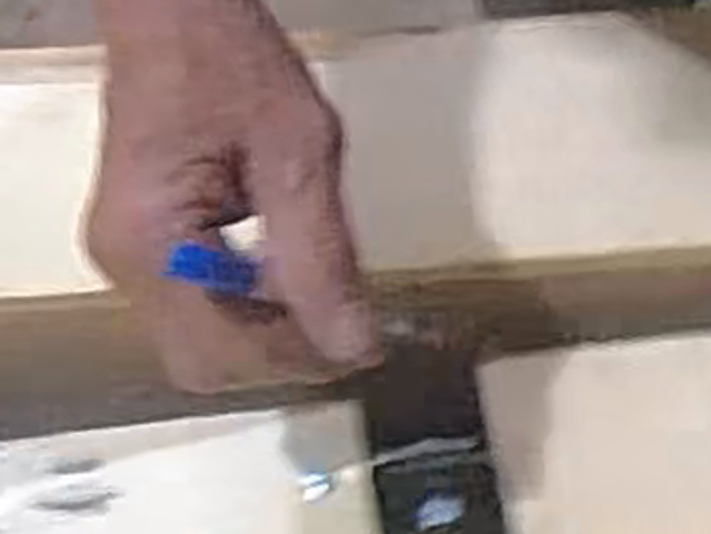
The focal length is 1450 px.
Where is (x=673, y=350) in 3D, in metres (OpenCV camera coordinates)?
(0.110, 0.029, 0.512)

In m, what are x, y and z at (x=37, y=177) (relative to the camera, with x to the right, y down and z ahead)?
(-0.120, -0.034, 0.542)

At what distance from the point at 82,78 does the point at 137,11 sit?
0.187 m

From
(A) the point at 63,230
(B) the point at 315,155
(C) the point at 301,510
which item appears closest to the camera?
(B) the point at 315,155

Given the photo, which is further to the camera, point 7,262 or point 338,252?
point 7,262

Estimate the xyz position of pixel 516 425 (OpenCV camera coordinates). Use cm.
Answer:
(5.3, 5.3, 48.9)

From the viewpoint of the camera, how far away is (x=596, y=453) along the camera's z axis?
1.582 feet

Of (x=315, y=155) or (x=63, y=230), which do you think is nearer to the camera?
(x=315, y=155)

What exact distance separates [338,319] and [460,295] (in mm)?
150

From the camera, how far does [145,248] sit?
1.331ft

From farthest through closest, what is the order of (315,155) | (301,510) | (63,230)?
(63,230), (301,510), (315,155)

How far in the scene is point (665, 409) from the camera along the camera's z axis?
1.629ft

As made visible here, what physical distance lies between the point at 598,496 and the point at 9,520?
0.629 feet

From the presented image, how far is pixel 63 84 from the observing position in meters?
0.580

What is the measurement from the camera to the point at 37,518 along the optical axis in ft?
1.557

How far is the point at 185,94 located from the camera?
388 mm

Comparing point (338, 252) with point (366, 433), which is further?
point (366, 433)

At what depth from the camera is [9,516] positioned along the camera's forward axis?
475 millimetres

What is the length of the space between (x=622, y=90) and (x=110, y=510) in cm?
26.3

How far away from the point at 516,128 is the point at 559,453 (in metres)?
0.141

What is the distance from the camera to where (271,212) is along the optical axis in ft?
1.293

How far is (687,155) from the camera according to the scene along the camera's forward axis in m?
0.563

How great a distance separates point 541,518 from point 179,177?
16.2 centimetres
